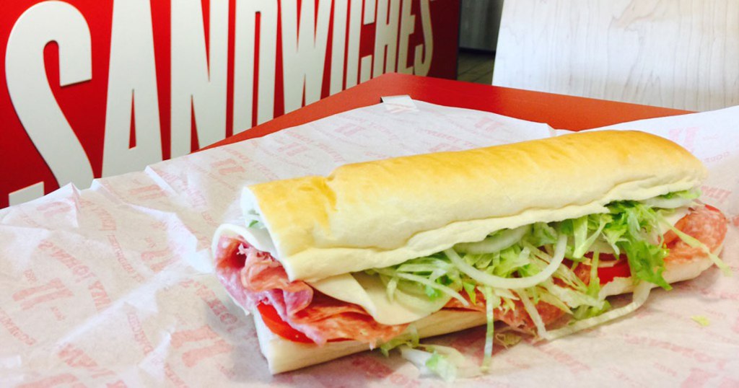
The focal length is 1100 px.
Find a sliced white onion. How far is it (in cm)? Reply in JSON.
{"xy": [511, 281], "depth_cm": 40.0}
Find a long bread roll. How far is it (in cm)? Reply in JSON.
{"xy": [445, 219], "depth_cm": 40.0}
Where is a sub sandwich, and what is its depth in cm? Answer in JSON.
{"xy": [467, 245], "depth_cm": 40.6}
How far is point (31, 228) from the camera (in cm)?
44.4
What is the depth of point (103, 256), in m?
0.435
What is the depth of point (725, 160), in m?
0.513
